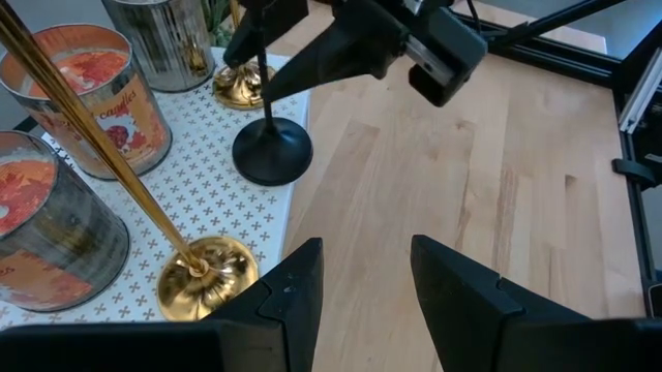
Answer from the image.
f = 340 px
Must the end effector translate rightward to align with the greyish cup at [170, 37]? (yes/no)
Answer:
No
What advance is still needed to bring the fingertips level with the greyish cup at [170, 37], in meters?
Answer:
0.210 meters
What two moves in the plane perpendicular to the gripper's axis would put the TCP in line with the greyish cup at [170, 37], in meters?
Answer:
0.149 meters left / 0.080 meters up
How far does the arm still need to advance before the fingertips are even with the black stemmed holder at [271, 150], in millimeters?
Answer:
175 millimeters
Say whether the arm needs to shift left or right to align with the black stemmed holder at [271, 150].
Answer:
Left
